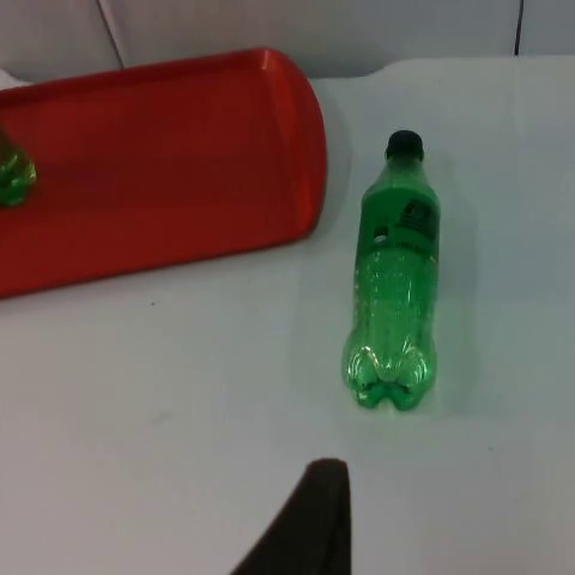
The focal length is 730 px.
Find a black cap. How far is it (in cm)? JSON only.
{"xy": [405, 144], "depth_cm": 59.3}
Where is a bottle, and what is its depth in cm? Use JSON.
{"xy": [389, 356], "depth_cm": 46.2}
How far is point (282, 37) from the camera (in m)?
0.72
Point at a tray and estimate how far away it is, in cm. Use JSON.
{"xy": [187, 161], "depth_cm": 65.0}
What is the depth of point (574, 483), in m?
0.46
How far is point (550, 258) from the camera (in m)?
0.57
